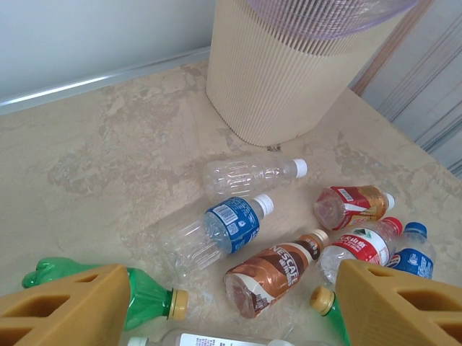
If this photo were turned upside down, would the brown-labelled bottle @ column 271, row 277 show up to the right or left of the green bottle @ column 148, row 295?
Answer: Left.
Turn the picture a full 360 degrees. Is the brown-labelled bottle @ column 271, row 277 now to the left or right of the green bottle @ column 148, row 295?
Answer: Right.
